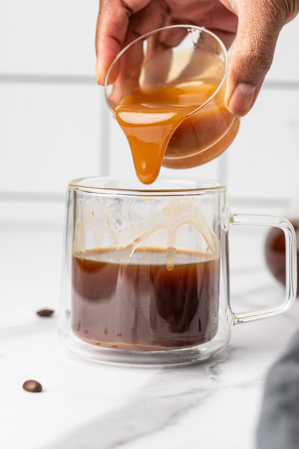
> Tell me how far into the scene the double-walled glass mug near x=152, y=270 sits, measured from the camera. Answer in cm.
38.0 centimeters.
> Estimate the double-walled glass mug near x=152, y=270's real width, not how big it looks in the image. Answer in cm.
11.8 centimeters.
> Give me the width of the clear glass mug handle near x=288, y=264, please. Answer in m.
0.040 meters.
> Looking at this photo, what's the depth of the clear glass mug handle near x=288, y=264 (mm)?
405 millimeters.
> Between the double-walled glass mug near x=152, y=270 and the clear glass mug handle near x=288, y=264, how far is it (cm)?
7.5 centimeters.
